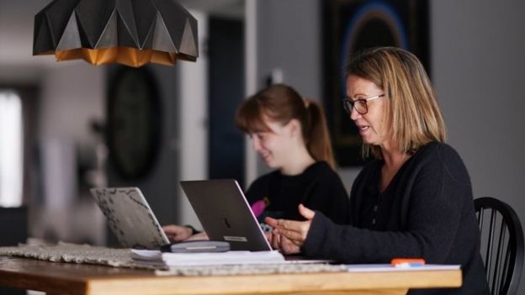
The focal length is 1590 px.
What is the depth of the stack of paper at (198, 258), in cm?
309.5
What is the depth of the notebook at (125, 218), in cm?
446.0
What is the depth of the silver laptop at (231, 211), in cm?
377.8
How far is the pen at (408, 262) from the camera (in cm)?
313.7
